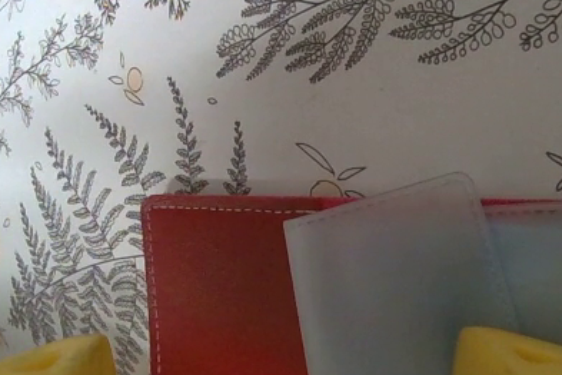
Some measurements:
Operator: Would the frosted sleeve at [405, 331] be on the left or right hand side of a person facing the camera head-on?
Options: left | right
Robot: left
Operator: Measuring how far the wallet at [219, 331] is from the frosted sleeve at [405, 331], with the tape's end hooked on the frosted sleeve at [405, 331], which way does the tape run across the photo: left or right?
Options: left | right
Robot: left
